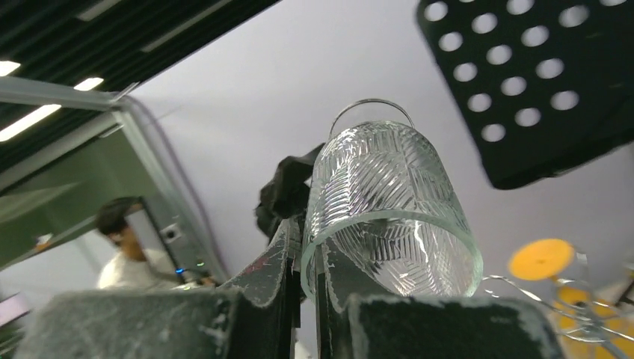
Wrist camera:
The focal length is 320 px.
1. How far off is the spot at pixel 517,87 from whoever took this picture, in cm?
The camera is 39.7 centimetres from the spot at pixel 517,87.
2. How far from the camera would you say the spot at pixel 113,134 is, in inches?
136.8 inches from the camera.
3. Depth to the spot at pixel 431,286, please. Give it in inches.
The camera is 5.6 inches from the spot at pixel 431,286.
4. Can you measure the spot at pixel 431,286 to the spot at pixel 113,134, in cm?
approx 406.6 centimetres
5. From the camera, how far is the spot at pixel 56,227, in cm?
Estimated at 363.7 centimetres.
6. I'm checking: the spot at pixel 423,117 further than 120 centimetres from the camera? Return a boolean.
False
